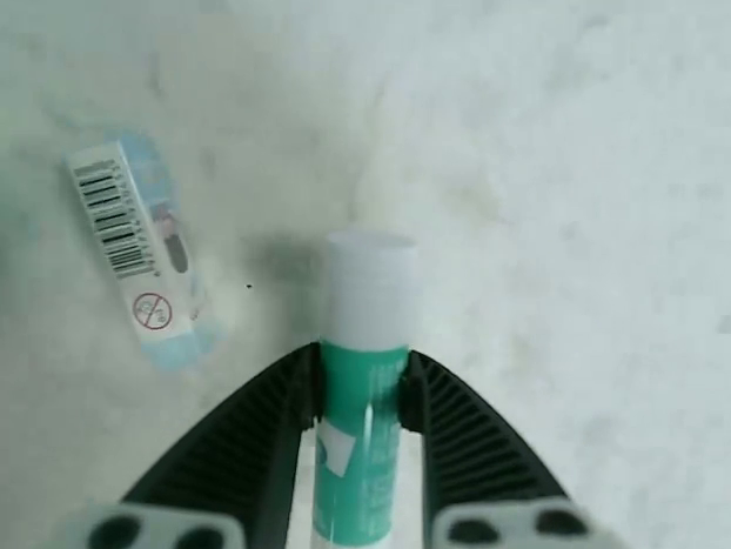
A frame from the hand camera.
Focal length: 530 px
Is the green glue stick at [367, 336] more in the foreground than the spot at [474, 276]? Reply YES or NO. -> YES
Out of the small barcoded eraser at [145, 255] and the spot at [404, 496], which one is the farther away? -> spot at [404, 496]
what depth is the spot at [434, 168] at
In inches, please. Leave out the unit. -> 5.5
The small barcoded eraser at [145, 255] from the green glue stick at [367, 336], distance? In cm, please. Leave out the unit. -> 6.0
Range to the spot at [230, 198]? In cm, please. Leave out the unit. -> 14.4
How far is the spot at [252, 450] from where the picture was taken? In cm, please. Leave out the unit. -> 9.4
